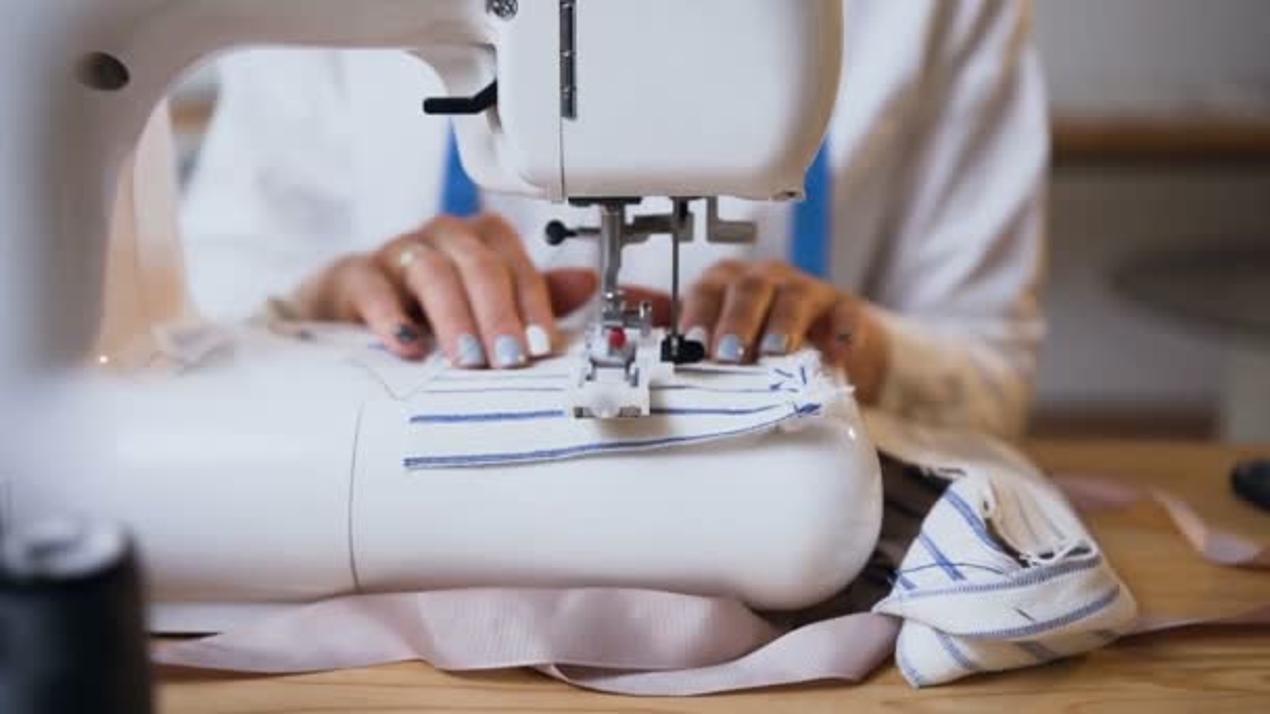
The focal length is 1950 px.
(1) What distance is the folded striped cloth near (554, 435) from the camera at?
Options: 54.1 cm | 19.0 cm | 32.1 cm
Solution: 54.1 cm
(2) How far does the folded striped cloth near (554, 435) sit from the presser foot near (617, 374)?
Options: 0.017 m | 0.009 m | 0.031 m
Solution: 0.031 m
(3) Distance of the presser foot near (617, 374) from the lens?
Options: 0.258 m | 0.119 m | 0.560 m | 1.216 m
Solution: 0.560 m
